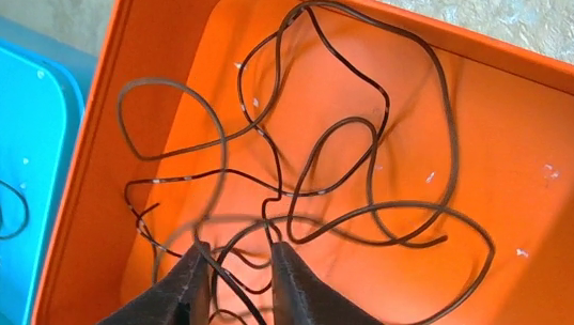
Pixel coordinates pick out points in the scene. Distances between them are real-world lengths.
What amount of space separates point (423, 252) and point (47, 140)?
212 mm

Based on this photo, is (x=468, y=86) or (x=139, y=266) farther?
(x=139, y=266)

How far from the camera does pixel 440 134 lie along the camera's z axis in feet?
0.572

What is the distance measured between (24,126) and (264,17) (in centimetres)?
16.6

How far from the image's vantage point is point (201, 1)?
0.198 m

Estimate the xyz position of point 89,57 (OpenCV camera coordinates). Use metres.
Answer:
(-0.102, -0.054, 0.235)

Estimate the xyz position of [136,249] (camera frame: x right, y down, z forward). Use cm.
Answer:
(-7.9, 4.5, 23.4)

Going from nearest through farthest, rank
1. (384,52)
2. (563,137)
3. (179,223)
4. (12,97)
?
(563,137) → (384,52) → (179,223) → (12,97)

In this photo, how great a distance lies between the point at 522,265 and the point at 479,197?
0.090 ft

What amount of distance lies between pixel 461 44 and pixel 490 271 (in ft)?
0.264

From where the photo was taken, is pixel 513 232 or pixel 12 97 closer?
pixel 513 232

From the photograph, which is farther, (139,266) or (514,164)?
(139,266)

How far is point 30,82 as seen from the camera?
0.862 ft

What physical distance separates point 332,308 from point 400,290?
101 mm

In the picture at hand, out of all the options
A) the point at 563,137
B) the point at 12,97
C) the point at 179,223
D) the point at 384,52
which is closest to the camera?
the point at 563,137

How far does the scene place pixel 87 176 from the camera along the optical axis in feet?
0.597

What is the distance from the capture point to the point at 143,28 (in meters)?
0.176

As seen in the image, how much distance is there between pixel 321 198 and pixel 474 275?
6.4 cm

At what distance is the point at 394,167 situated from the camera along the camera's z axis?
18.1 centimetres

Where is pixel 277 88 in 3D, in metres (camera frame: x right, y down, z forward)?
(-0.005, -0.031, 0.199)

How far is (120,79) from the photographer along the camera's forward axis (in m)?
0.176

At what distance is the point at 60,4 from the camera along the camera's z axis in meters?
0.253

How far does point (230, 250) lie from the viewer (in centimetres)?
21.3
